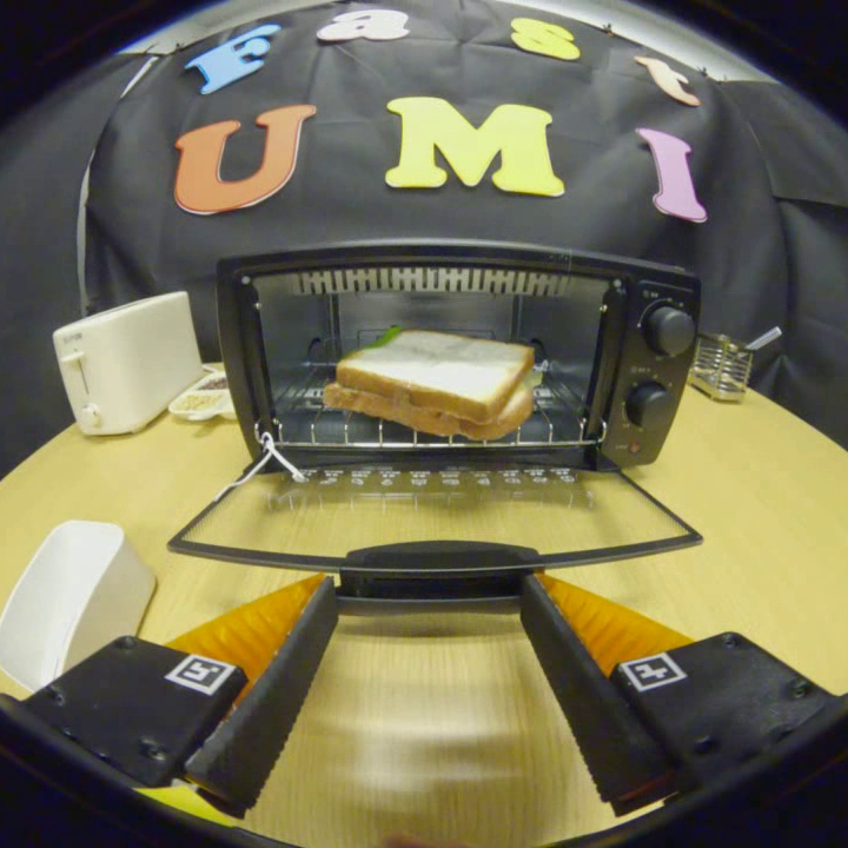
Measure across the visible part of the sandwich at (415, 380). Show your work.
Physical size ≈ 14.2 cm
Opposite edges: (337, 368), (532, 398)
Size in the image = √((532 − 337)² + (398 − 368)²) = 197 px
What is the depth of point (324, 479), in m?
0.296
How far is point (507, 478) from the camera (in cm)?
30.2
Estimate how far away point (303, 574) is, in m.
0.197
